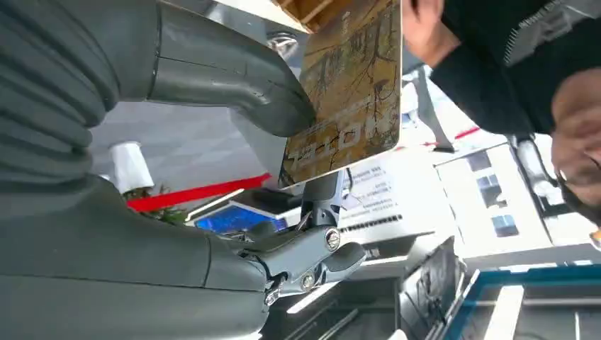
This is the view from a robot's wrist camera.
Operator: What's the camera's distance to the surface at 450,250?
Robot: 3.53 m.
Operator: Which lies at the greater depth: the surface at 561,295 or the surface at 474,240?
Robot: The surface at 474,240.
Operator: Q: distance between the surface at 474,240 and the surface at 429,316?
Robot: 3.05 m.
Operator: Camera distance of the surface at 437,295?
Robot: 3.28 m.
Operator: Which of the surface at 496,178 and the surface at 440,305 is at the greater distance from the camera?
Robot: The surface at 496,178.
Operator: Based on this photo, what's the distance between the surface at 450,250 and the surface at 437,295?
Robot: 0.56 m.
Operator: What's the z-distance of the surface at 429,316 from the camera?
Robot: 3.14 m.
